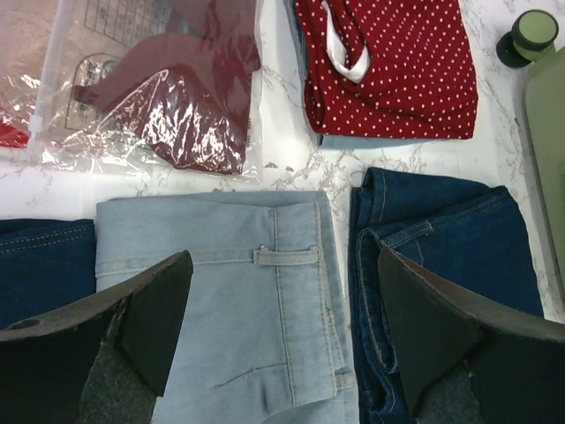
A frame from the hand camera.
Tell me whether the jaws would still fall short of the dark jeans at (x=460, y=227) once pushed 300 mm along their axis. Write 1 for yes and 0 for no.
0
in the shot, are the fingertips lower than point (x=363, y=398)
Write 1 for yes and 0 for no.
0
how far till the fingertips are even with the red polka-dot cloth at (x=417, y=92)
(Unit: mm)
251 mm
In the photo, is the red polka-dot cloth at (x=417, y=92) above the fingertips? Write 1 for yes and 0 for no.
1
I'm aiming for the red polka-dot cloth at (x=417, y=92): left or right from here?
right
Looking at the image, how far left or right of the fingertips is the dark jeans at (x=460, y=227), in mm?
right by 179 mm
